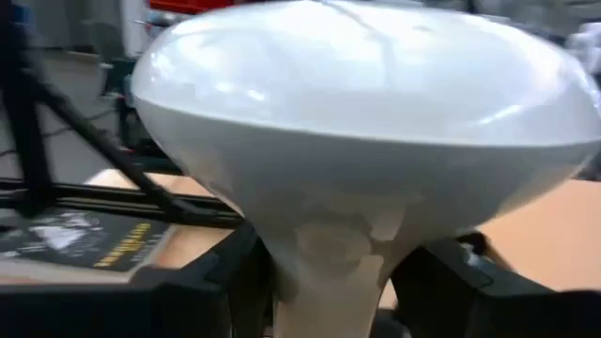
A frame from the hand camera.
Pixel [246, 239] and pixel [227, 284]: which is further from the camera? Pixel [246, 239]
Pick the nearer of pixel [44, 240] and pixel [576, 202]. Pixel [44, 240]
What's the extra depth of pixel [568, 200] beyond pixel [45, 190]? Approximately 365 millimetres
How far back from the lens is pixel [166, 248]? Approximately 481 millimetres
